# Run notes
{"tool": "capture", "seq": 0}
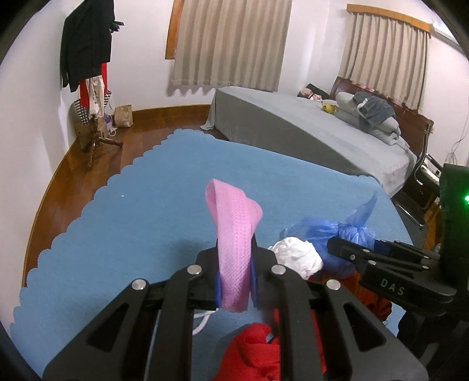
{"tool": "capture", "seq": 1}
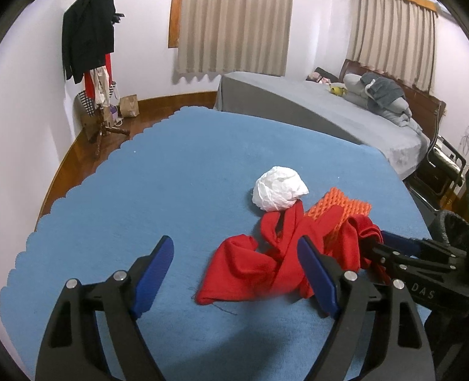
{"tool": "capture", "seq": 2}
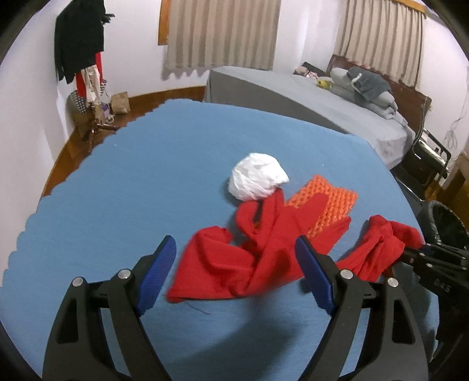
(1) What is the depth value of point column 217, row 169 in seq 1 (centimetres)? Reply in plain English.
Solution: About 27.3 cm from the camera.
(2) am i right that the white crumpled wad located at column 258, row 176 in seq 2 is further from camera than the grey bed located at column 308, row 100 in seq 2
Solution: no
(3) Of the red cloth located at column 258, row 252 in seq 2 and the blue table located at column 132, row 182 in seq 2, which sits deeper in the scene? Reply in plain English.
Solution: That's the blue table.
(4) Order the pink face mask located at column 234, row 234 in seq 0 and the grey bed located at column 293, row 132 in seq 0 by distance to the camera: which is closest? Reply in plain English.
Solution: The pink face mask is in front.
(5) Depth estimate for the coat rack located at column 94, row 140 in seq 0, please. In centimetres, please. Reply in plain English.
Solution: The camera is 111.9 cm from the coat rack located at column 94, row 140 in seq 0.
